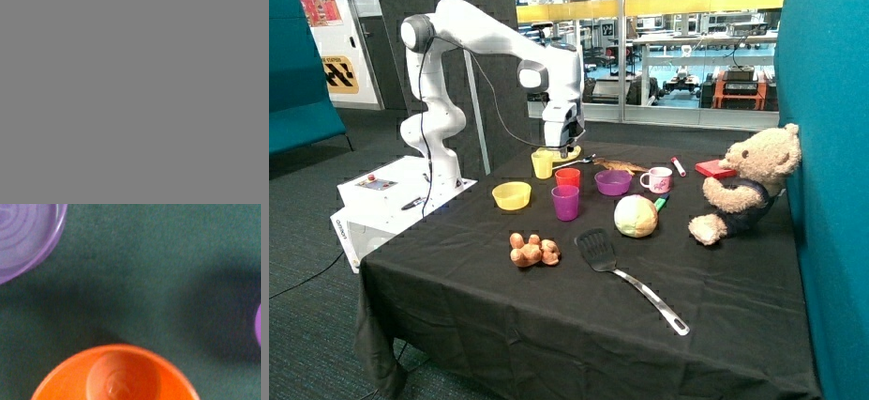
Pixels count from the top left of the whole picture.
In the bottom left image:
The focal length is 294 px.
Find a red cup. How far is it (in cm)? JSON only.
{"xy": [117, 388], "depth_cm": 20.5}
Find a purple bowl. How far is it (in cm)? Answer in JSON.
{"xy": [6, 232], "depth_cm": 20.6}
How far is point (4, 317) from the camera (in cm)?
20.8
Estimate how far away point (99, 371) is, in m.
0.20
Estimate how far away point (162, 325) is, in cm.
20.5
